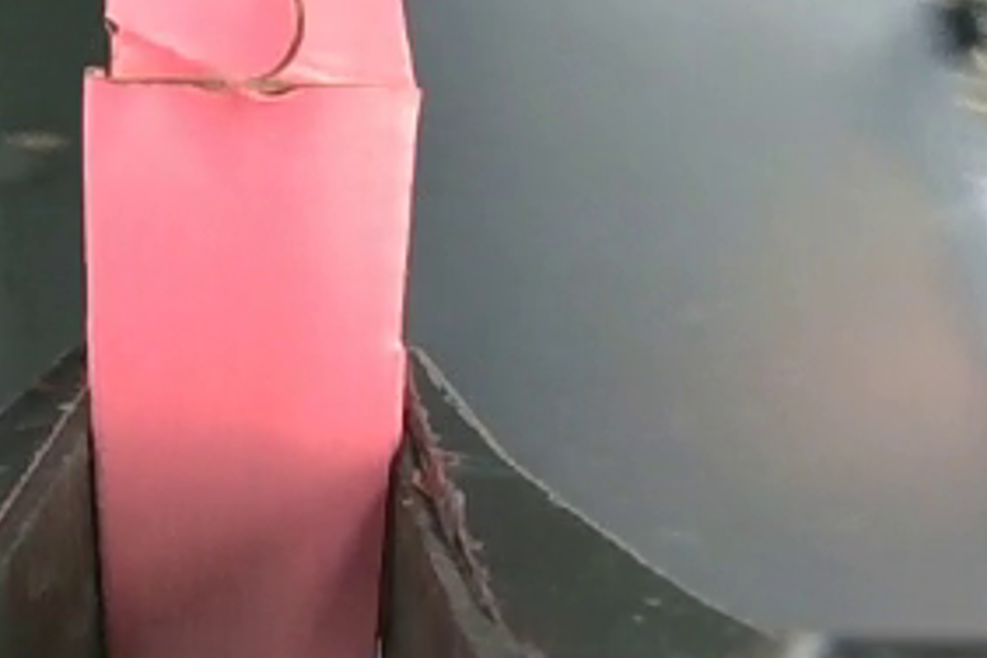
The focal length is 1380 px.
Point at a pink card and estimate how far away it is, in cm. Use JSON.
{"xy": [253, 110], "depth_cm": 10.4}
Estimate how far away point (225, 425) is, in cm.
11.2
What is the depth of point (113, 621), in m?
0.121
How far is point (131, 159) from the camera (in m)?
0.105
